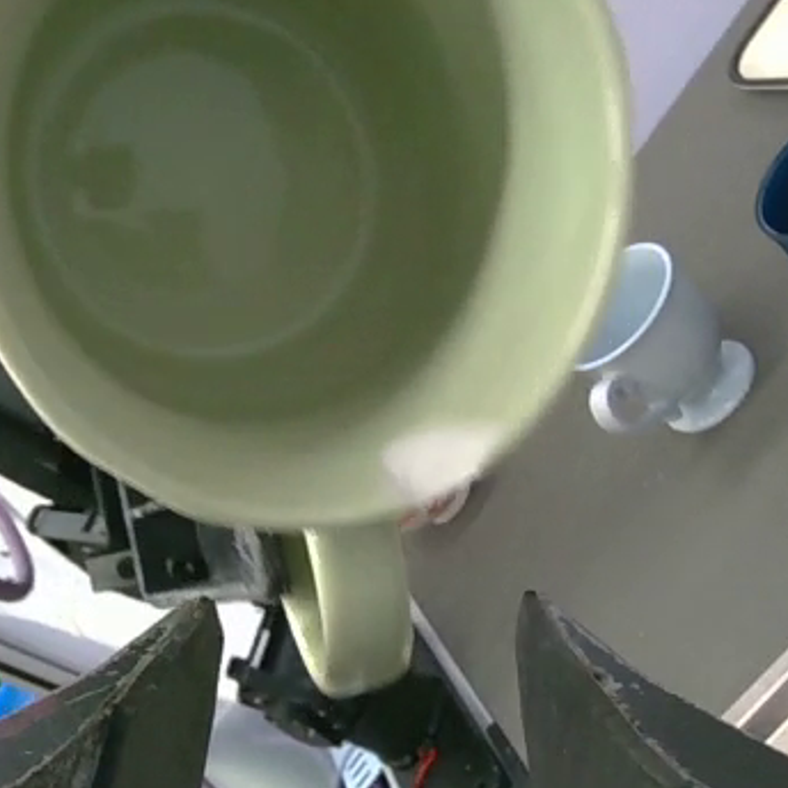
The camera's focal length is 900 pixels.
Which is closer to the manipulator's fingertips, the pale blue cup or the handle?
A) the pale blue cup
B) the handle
B
